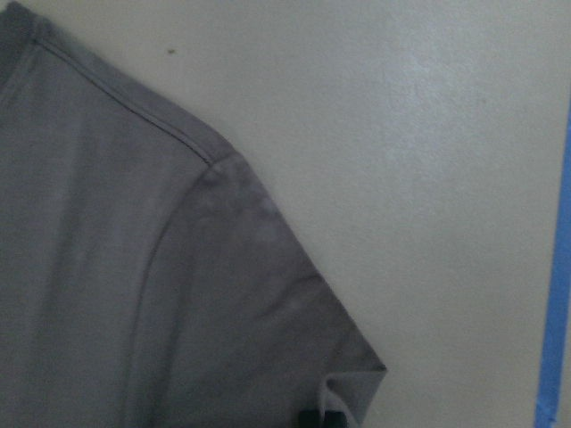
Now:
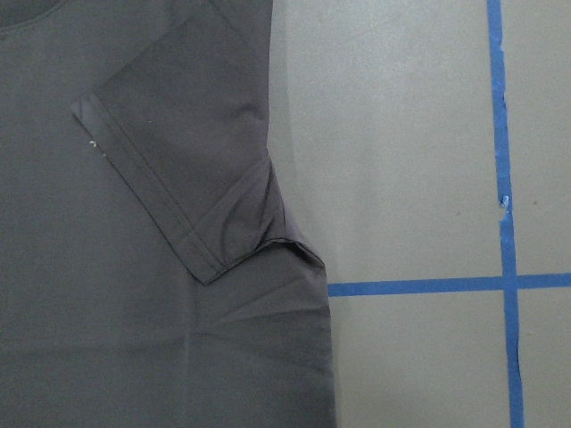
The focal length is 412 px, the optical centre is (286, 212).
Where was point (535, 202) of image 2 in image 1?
out of view
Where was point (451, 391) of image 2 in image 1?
out of view
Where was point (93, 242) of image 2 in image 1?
out of view
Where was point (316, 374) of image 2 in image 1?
out of view
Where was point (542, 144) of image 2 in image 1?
out of view
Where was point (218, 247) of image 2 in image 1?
out of view
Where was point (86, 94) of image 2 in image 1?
out of view
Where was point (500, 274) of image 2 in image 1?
out of view
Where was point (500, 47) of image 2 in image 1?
[547, 427]
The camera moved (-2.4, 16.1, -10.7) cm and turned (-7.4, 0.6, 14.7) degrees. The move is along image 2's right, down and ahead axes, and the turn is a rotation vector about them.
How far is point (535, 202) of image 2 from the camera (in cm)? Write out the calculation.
In image 1: out of view, so can't triangulate
Depth by eye ≈ 29.9 cm
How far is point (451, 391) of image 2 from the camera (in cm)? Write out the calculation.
In image 1: out of view, so can't triangulate
Depth by eye ≈ 30.0 cm
